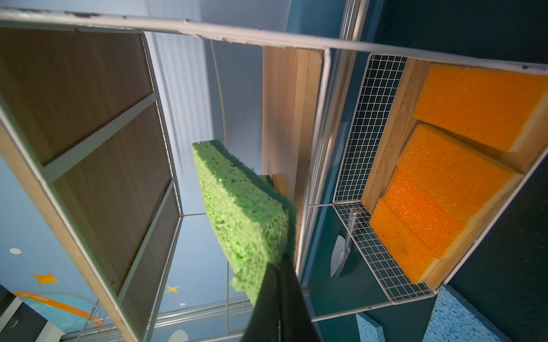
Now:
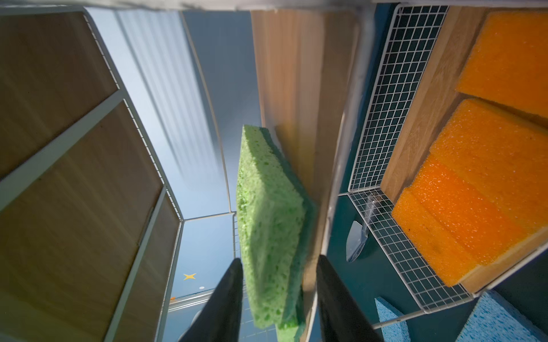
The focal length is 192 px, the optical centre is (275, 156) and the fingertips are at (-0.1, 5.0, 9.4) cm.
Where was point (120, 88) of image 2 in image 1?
[155, 91]
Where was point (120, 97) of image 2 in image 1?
[154, 98]
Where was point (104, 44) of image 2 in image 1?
[150, 57]
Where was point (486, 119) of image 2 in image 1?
[433, 138]
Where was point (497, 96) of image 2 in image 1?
[438, 122]
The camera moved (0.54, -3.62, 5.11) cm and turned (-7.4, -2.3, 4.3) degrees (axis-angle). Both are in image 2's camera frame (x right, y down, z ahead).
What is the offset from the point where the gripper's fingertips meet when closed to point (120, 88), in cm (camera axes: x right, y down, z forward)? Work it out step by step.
Match in image 1: (155, 91)
Lens distortion: small
With the camera's turn undone = (155, 91) rotated by (7.4, 2.3, -4.3) degrees = (154, 73)
Disparity in x = 154 − 120 = 34 px
Pixels from centre = 154 − 275 = -121 px
Depth = (focal length × move right − pixels from centre × move ahead) / disparity = (192 × 0.54 − (-121) × 5.11) / 34 = (103.68 − (-618.31)) / 34 = 721.99 / 34 = 21.2 cm
Right of the camera ≈ -17.2 cm
Down from the camera ≈ -7.0 cm
From the fingertips = (right, down, depth) − fingertips = (-17.2, -7.0, 21.2) − (-0.1, 5.0, 9.4) = (-17.1, -12.0, 11.8) cm
Between the fingers? no
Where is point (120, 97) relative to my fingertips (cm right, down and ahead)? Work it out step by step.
Match in image 1: (154, 98)
Lens distortion: small
With the camera's turn undone = (154, 98) rotated by (7.4, 2.3, -4.3) degrees = (154, 81)
Disparity in x = 154 − 120 = 34 px
Pixels from centre = 154 − 275 = -121 px
Depth = (focal length × move right − pixels from centre × move ahead) / disparity = (192 × 0.54 − (-121) × 5.11) / 34 = (103.68 − (-618.31)) / 34 = 721.99 / 34 = 21.2 cm
Right of the camera ≈ -17.2 cm
Down from the camera ≈ -6.1 cm
From the fingertips = (right, down, depth) − fingertips = (-17.2, -6.1, 21.2) − (-0.1, 5.0, 9.4) = (-17.1, -11.1, 11.8) cm
Between the fingers? no
